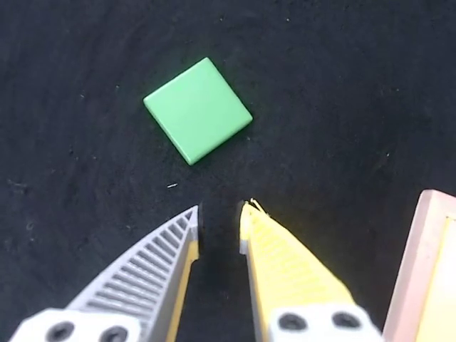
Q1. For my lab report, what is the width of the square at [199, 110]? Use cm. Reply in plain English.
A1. The width of the square at [199, 110] is 3.5cm.

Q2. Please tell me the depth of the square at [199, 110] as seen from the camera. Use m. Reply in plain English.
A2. Seen from the camera, the square at [199, 110] lies at a depth of 0.142m.

